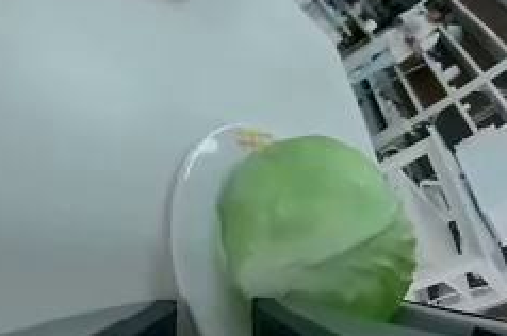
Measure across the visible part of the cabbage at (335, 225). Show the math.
True size ≈ 7.5 cm
Edge pixels: (218, 212), (413, 235)
Apparent size = √((413 - 218)² + (235 - 212)²) = 196 px
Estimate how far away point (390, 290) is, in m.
0.096
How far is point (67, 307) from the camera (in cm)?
8.7
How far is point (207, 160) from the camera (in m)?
0.154
